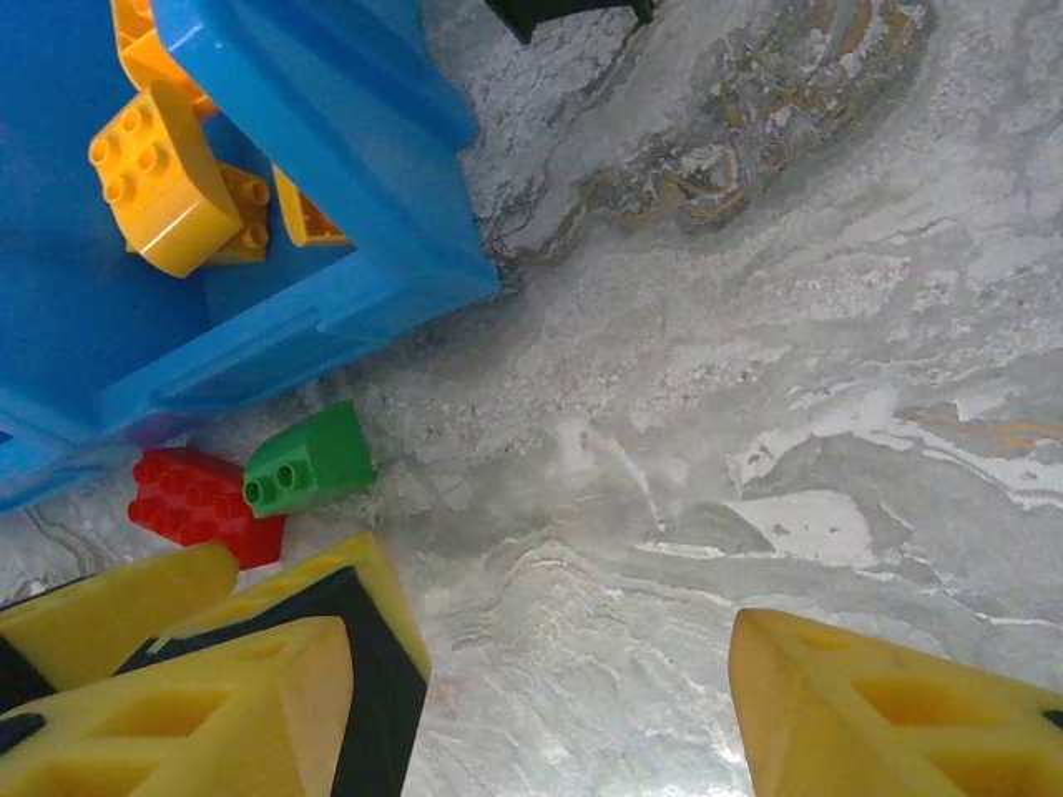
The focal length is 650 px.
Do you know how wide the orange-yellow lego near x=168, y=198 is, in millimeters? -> 36 mm
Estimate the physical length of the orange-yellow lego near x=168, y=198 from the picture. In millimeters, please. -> 53 mm
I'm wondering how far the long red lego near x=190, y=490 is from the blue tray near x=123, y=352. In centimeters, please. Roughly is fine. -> 6 cm
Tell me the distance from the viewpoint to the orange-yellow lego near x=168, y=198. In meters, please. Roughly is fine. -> 0.21 m
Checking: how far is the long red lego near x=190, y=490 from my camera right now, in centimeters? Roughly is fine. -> 24 cm
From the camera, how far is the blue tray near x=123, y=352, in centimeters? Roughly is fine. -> 23 cm
